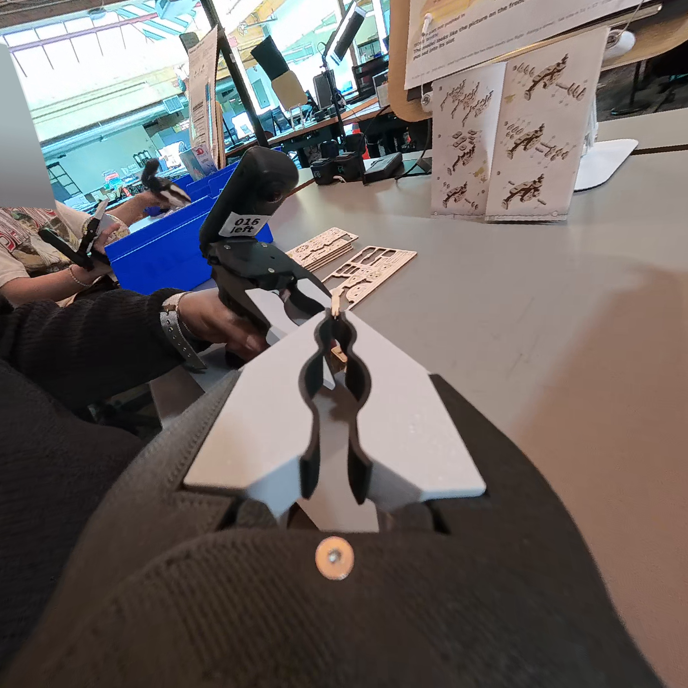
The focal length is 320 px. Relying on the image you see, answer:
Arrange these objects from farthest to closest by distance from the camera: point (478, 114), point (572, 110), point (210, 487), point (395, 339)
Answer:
point (478, 114) → point (572, 110) → point (395, 339) → point (210, 487)

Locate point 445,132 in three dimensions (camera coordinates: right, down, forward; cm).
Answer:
(13.2, -27.6, 41.2)

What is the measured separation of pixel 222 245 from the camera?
0.269 meters

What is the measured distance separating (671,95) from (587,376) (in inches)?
129.24

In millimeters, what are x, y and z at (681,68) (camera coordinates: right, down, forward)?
(1642, -1345, 1565)

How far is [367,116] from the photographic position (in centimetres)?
201.7

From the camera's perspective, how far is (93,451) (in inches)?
9.19

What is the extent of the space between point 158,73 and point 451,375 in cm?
699.3

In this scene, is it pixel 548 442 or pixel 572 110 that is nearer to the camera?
pixel 548 442

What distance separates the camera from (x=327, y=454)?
0.742 ft

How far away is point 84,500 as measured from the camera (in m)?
0.201

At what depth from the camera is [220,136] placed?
112.9cm

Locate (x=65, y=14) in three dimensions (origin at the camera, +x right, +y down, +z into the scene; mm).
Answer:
(-3744, -4420, 4090)

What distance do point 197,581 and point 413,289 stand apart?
33.1 cm

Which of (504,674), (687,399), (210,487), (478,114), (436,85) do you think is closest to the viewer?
(504,674)

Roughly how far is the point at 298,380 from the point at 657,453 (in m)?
0.194

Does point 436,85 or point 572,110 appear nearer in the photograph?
point 572,110

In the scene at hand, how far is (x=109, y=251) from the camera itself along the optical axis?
62.2 cm

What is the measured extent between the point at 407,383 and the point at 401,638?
57 mm

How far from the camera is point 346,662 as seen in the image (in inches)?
1.60

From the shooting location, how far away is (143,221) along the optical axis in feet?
2.946

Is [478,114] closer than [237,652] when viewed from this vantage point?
No

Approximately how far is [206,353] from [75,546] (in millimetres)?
229
